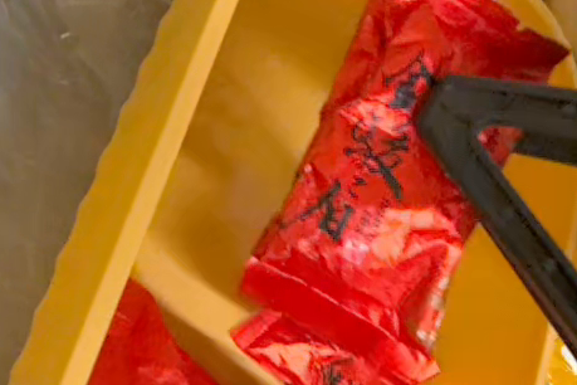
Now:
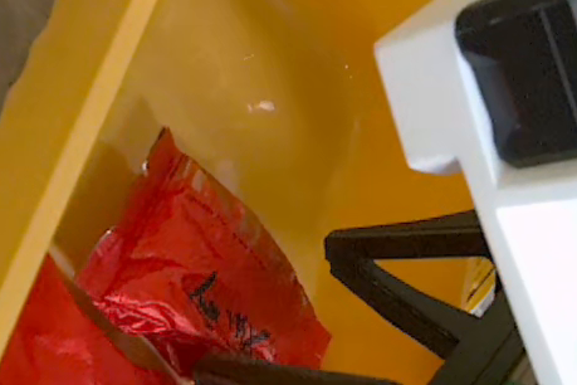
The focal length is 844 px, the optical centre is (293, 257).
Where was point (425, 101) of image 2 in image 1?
moved
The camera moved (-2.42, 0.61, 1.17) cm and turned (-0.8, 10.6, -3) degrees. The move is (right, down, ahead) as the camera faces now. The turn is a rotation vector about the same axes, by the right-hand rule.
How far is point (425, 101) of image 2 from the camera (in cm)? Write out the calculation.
In image 1: it moved, so can't triangulate
Estimated depth ≈ 16.6 cm
